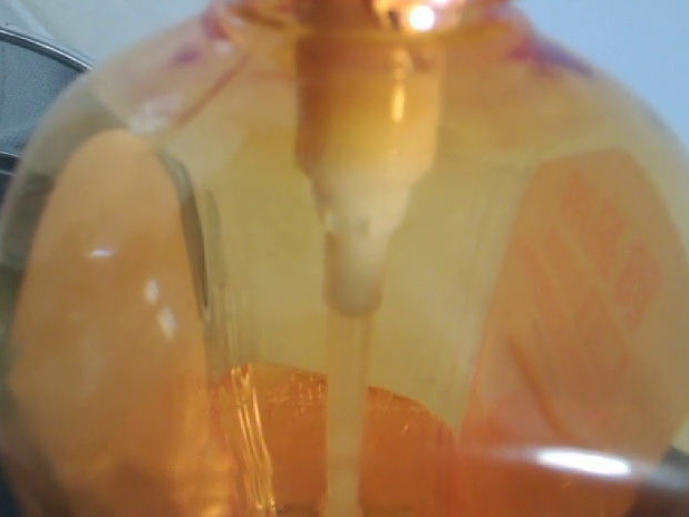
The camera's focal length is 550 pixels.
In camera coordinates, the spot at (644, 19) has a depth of 13 in.
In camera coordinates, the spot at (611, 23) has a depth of 14 in.
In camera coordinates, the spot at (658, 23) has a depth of 13 in.
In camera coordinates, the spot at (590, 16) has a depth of 14 in.
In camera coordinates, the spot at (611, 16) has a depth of 14 in.
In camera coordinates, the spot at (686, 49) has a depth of 13 in.
